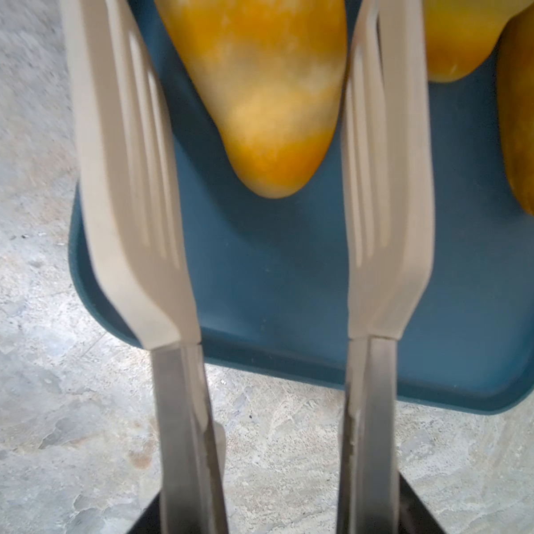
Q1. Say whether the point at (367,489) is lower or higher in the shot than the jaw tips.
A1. lower

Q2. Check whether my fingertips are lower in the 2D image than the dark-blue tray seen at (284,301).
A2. yes

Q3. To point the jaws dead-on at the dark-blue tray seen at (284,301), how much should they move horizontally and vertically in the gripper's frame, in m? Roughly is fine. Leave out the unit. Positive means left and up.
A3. [0.00, 0.02]

